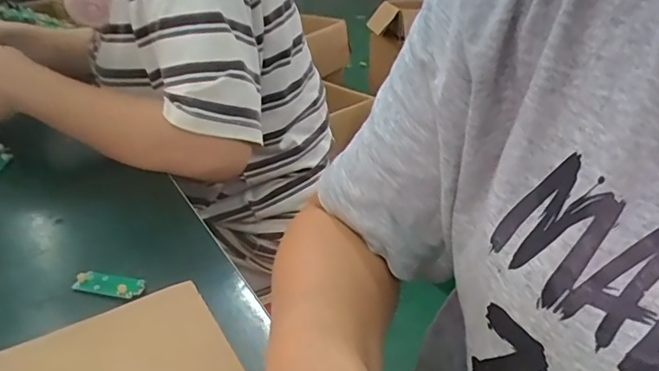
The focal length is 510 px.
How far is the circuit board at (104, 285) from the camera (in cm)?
36.6
